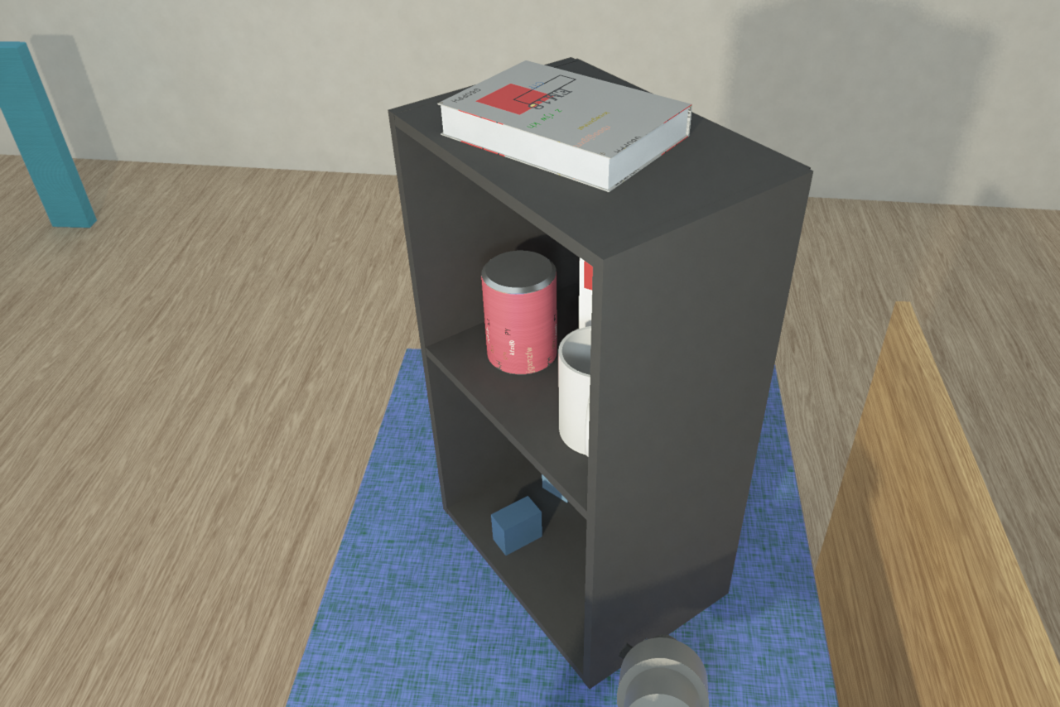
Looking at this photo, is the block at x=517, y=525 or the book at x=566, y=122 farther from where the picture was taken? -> The block.
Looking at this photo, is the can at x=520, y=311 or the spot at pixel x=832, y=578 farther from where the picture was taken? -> The spot at pixel x=832, y=578.
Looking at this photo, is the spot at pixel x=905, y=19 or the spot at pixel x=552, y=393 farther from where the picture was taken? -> The spot at pixel x=905, y=19.
